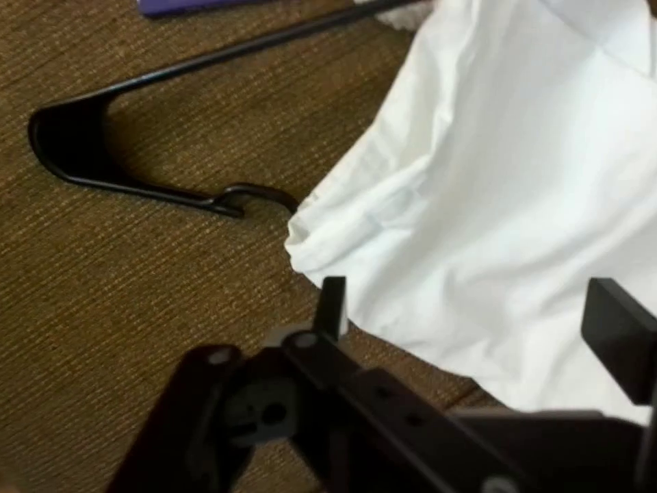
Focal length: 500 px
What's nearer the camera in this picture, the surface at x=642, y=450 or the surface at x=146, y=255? That would be the surface at x=642, y=450.
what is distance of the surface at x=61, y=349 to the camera Its depth is about 29.4 cm.
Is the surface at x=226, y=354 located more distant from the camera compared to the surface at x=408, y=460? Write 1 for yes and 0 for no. 1
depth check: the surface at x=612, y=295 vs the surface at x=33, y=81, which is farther My answer is the surface at x=33, y=81.
